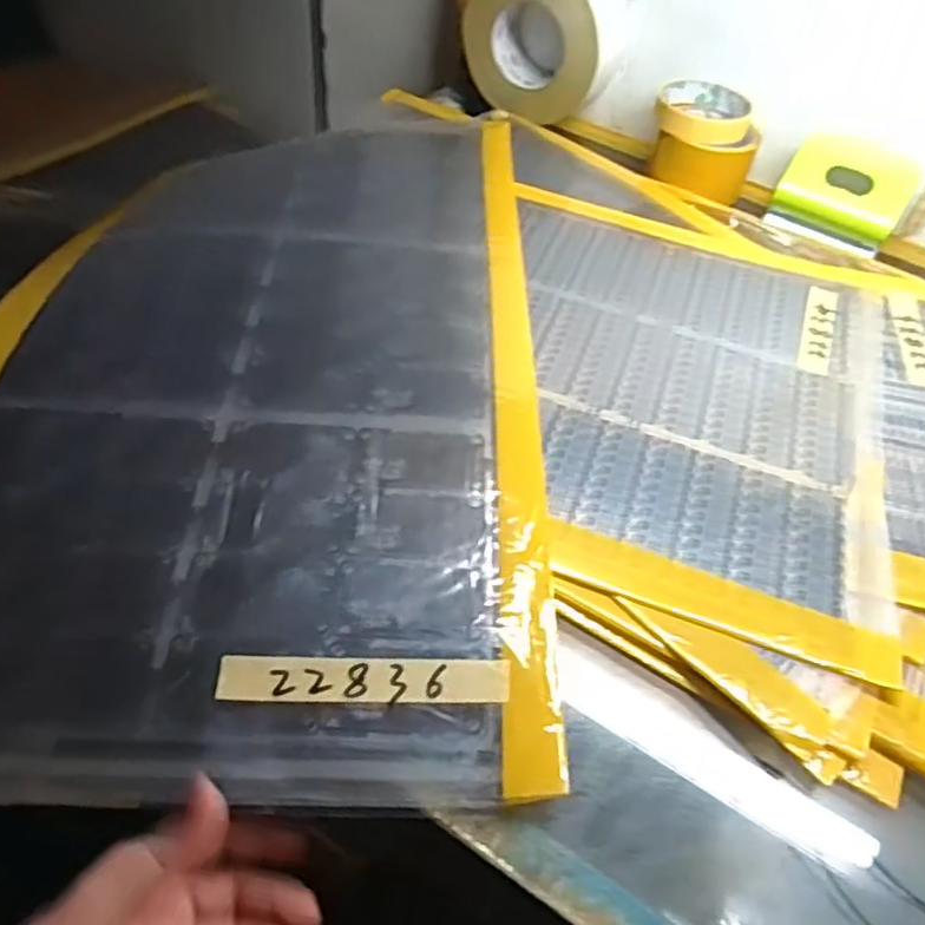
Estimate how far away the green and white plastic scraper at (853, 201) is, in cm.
60.2
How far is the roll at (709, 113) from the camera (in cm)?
63.2
